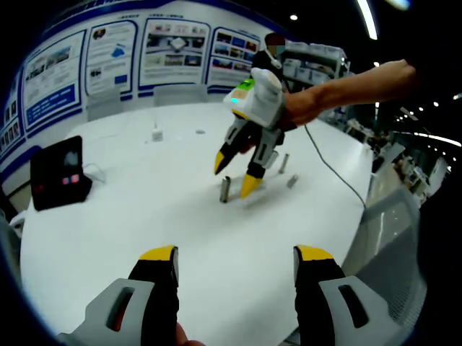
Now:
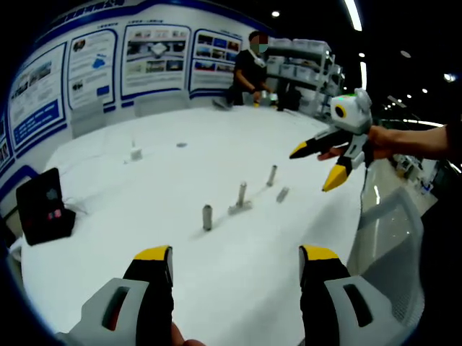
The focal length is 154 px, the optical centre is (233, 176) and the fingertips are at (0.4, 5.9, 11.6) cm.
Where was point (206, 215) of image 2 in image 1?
[224, 187]
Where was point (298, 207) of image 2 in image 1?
[306, 194]
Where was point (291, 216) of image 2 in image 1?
[300, 200]
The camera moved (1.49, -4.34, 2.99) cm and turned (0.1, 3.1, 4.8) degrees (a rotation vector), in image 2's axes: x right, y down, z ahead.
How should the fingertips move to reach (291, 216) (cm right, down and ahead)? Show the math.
Match in image 1: (300, 200)
Lens distortion: too large to triangulate
Estimated depth ≈ 31.0 cm
Right of the camera ≈ 12.8 cm
Down from the camera ≈ 8.7 cm
Offset = (right, down, depth) - fingertips = (12.8, 8.7, 31.0) - (0.4, 5.9, 11.6) = (12.4, 2.8, 19.4) cm
Between the fingers? no
